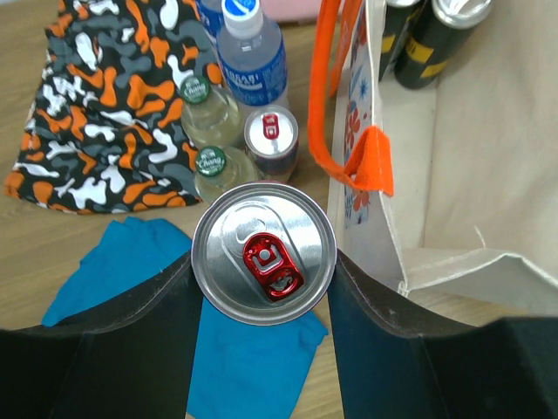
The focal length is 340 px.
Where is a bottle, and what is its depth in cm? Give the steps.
Pixel: (212, 118)
Opposite edges: (182, 113), (240, 111)
Size in pixels = sqrt((240 - 182)**2 + (113 - 111)**2) = 58 px
Physical size ~ 5.9 cm
Distance from the camera = focal length * physical size / size in pixels = 340 * 5.9 / 58 = 34.6 cm
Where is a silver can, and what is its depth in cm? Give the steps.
Pixel: (264, 248)
Opposite edges: (213, 304), (315, 203)
Size in pixels = sqrt((315 - 213)**2 + (304 - 203)**2) = 144 px
Physical size ~ 5.1 cm
Distance from the camera = focal length * physical size / size in pixels = 340 * 5.1 / 144 = 12.0 cm
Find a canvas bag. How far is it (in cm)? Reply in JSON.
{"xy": [466, 227], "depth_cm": 35.2}
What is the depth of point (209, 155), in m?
0.287
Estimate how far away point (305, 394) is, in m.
0.417
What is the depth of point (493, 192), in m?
0.330
